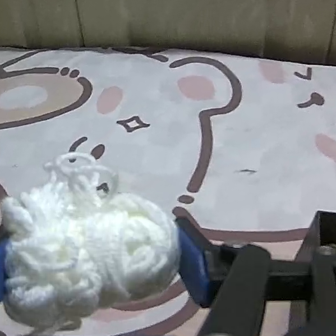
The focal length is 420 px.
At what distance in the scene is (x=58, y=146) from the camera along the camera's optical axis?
44.3 centimetres

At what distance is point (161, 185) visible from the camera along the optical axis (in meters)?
0.404

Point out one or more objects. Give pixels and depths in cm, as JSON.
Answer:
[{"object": "mat", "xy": [261, 127], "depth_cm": 45.2}]

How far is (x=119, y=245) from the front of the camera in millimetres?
119

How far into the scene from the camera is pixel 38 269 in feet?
0.353

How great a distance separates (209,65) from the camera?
1.704ft

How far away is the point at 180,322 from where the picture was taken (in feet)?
1.025

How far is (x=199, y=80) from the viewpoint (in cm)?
50.6

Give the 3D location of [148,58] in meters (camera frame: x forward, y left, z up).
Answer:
(0.539, 0.024, 0.144)

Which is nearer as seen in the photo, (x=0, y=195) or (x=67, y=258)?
(x=67, y=258)

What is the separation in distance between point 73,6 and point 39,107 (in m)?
0.161

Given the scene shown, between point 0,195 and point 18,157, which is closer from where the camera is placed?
point 0,195

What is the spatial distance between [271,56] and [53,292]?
512 millimetres

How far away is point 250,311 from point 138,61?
496mm

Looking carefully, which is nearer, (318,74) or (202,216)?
(202,216)

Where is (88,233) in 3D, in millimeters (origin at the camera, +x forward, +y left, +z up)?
(118, 23, -19)

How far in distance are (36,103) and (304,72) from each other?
343mm

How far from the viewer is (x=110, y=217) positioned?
0.122 meters
